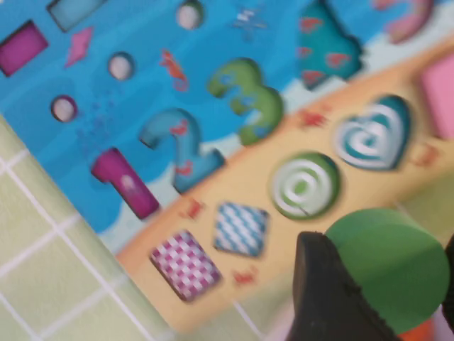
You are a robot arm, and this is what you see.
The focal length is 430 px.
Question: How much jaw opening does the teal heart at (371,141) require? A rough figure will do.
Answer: 0.03 meters, roughly.

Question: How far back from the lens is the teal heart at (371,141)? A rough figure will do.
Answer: I'd say 0.20 meters.

